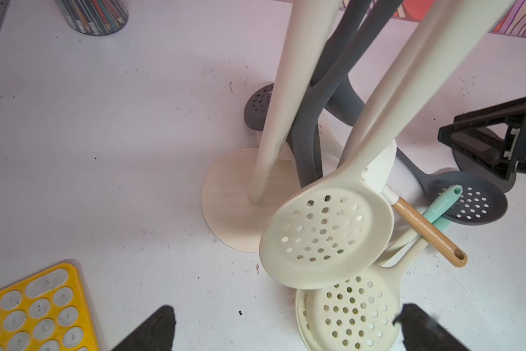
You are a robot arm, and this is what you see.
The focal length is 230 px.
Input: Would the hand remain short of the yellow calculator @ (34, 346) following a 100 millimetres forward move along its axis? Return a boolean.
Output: false
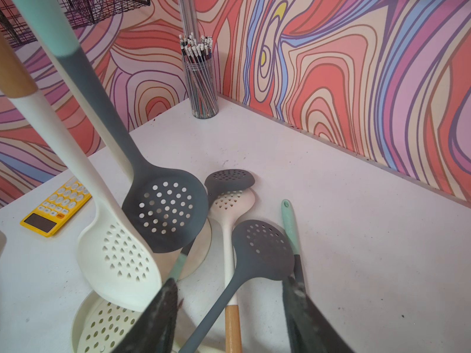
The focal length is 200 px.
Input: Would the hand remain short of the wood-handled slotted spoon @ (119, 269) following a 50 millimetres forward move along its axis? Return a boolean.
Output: true
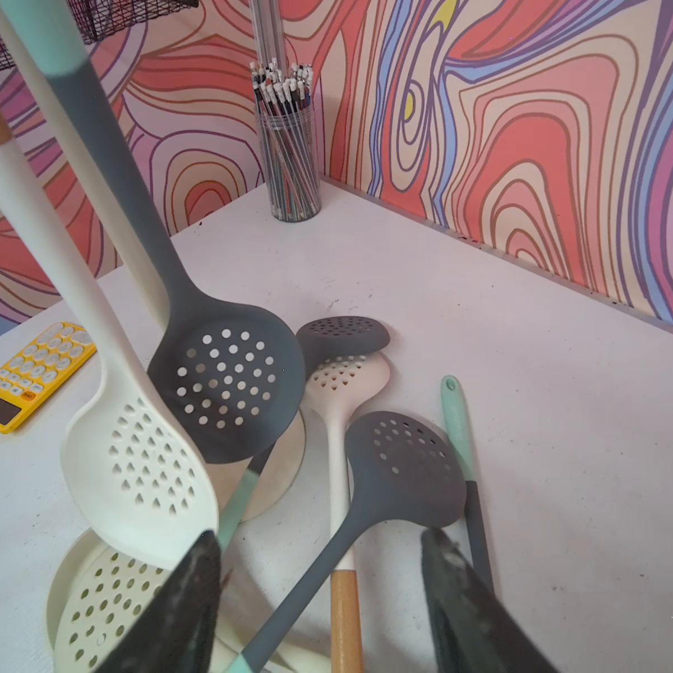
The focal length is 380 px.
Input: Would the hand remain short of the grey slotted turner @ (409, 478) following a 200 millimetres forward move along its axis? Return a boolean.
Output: false
